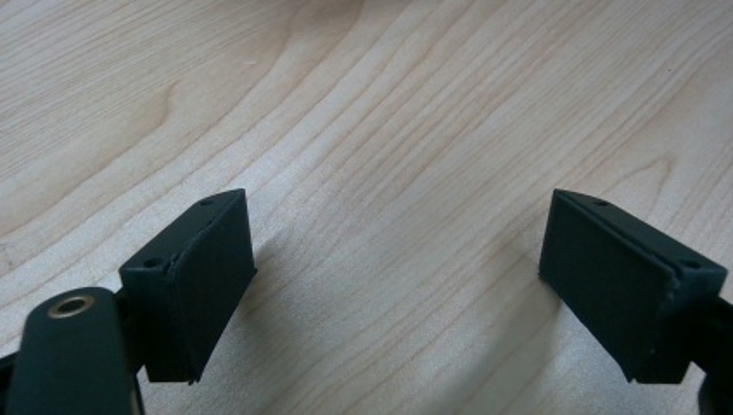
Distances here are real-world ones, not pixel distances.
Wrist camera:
> Quick check: how far is the point at (244, 263) from the point at (147, 71)? Roughly is fine. Tell me briefly.
The distance is about 9 centimetres.
> How far is the point at (54, 18) from me, looking through this camera? Roughly is fine. Tell me briefly.
15 centimetres or so.
> I want to know how far the point at (33, 116) is from the camera. Roughly is fine. Tell me briefly.
Estimated at 13 centimetres.
> Am I right that the point at (244, 263) is closer to the camera than the point at (488, 185), or not? True or false?
True.
> What's the range from the camera to the point at (422, 18)? Roughly is fine. Tell me briefly.
Somewhere near 15 centimetres.
> Please tell me the depth of the point at (147, 71) as seen from the camera. Roughly is fine. Tell me briefly.
About 13 centimetres.
> What's the range from the camera to the point at (554, 156)? Roughly is fine. Tell me briefly.
That's 12 centimetres.
